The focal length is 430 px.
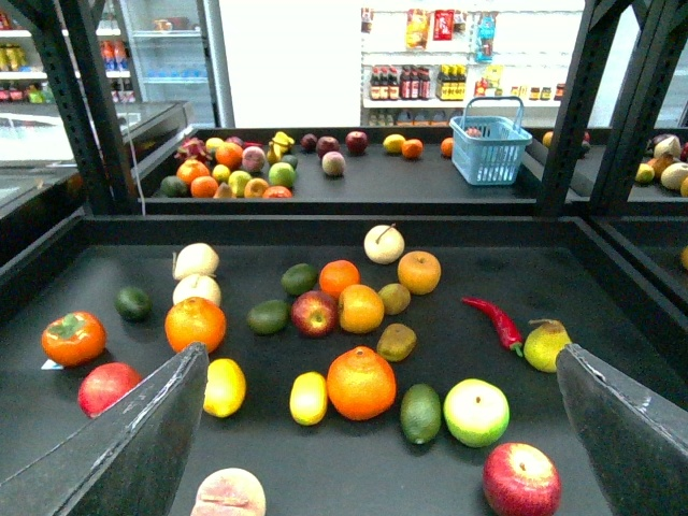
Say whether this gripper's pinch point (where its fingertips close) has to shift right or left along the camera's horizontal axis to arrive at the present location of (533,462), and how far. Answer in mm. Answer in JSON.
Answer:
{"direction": "right", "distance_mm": 207}

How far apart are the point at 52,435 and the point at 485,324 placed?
0.70m

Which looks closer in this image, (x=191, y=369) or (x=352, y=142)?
(x=191, y=369)

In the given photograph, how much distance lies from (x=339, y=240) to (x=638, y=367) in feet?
2.15

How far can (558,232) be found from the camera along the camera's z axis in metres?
1.02

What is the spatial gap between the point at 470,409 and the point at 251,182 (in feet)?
3.30

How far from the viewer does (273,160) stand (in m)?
1.70

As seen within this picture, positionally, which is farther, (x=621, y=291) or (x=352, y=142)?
(x=352, y=142)

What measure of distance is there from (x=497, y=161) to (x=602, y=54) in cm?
54.9

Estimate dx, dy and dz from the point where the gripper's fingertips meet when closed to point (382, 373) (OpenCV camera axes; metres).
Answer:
(0.045, 0.131, 0.496)

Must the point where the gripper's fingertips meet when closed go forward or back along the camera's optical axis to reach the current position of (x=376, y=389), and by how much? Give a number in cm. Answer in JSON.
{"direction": "forward", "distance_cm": 48.5}

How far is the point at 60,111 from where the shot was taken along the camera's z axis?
90.1 centimetres

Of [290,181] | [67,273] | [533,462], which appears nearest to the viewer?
[533,462]

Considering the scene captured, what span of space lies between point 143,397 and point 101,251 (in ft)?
3.67

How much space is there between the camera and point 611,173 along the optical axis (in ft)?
3.29

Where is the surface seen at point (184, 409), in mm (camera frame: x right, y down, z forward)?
(-32, 30, 86)

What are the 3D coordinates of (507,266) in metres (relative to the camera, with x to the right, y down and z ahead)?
(0.367, 0.007, 0.957)

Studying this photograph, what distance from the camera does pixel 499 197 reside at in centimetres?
134.9

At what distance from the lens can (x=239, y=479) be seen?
48.2 cm

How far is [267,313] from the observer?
75.7 centimetres

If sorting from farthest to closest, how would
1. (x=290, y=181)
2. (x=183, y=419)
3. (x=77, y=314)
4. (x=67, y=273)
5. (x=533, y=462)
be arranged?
(x=290, y=181) > (x=67, y=273) > (x=77, y=314) > (x=533, y=462) > (x=183, y=419)

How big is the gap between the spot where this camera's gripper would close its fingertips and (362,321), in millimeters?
644

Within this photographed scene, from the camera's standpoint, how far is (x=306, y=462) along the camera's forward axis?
55.2 cm

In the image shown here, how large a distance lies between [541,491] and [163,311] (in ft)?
2.28

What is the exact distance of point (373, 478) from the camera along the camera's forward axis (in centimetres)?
53.0

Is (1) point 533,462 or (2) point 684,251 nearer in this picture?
(1) point 533,462

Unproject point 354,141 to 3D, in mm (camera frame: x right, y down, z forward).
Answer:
(42, -504, 1771)
